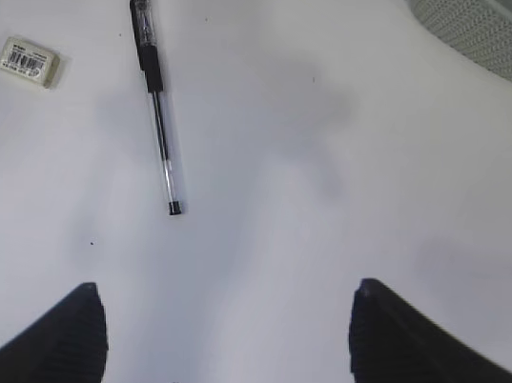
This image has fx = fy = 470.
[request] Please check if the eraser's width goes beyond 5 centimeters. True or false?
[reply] False.
